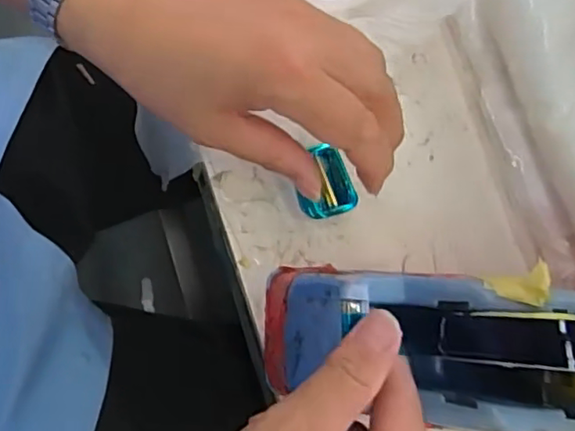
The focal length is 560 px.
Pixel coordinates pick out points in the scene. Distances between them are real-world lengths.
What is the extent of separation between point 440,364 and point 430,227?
3.57 inches

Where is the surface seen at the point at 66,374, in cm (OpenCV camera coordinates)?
(-17.4, 12.5, 43.9)

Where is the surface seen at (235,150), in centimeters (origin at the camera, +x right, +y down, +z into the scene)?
(-2.7, -3.3, 28.4)

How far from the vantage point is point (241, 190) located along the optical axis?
374 millimetres

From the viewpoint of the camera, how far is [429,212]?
40.7 cm

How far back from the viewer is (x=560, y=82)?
0.367 metres

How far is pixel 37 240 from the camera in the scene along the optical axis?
0.403 m

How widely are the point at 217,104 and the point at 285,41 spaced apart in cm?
4.1

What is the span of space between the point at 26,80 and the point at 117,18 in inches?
8.75

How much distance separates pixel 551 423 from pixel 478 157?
171 mm

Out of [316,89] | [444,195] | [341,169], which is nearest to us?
[316,89]

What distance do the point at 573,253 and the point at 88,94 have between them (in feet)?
1.199

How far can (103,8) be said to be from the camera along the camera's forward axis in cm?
24.8

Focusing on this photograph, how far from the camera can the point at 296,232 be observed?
380 mm

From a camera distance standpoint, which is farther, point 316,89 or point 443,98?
point 443,98

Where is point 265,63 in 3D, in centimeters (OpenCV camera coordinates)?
(-0.9, -6.5, 23.7)

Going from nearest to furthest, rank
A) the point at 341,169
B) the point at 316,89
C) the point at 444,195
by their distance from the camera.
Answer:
1. the point at 316,89
2. the point at 341,169
3. the point at 444,195

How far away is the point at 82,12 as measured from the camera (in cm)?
25.1

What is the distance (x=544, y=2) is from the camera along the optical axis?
0.359 m

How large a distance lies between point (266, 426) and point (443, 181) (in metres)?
0.229

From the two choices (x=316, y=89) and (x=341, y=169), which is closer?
(x=316, y=89)

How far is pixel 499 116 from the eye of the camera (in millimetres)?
405
